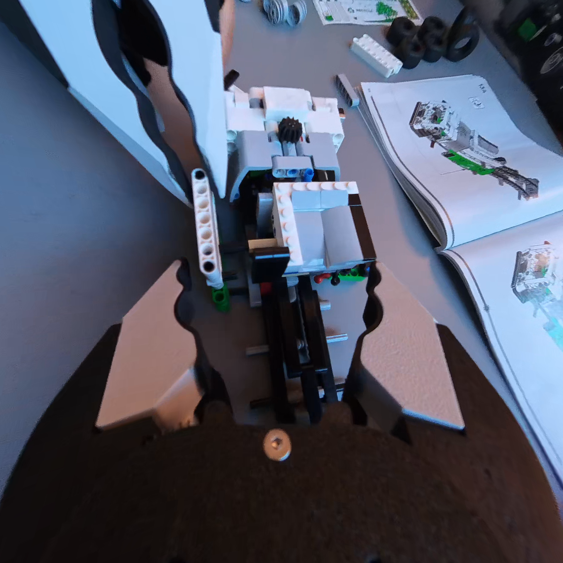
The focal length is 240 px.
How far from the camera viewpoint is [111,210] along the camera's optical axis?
17.0cm

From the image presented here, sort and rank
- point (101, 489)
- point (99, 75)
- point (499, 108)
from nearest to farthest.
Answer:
point (101, 489) < point (99, 75) < point (499, 108)

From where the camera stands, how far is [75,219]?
0.538ft

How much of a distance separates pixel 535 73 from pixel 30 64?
528 mm

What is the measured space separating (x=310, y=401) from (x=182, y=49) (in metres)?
0.18

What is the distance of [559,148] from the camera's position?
0.28 meters

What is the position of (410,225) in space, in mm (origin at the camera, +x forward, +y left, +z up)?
(211, -115, 50)

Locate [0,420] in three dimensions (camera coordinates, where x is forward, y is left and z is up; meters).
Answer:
(0.128, 0.152, -0.075)

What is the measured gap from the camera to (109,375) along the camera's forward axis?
0.222 ft

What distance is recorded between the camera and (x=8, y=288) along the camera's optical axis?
14.6 centimetres

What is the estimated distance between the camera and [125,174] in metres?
0.18

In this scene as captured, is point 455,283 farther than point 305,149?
Yes

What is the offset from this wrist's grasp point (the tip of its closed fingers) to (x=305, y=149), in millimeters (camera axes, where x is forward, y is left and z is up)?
(-18, -14, 60)

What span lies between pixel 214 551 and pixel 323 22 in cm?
41.2

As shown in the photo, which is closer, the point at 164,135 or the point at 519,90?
the point at 164,135

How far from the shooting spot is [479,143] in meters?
0.25

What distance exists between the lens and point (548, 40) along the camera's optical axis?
0.27 metres

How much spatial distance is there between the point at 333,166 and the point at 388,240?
0.318 feet

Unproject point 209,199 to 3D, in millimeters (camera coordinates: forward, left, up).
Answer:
(119, 37, 41)

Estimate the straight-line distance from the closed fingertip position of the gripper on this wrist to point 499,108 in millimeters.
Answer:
335

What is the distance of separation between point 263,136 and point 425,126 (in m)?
0.21

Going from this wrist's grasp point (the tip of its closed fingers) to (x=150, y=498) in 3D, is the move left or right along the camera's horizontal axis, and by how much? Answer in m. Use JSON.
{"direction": "left", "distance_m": 0.023}

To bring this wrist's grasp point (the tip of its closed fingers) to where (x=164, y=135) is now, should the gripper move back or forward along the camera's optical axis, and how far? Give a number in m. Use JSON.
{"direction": "forward", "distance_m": 0.042}

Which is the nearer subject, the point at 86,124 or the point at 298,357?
the point at 298,357

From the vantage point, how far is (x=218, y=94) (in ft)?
0.35

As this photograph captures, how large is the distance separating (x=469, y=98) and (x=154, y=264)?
1.224ft

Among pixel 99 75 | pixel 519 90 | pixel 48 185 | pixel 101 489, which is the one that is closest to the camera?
pixel 101 489
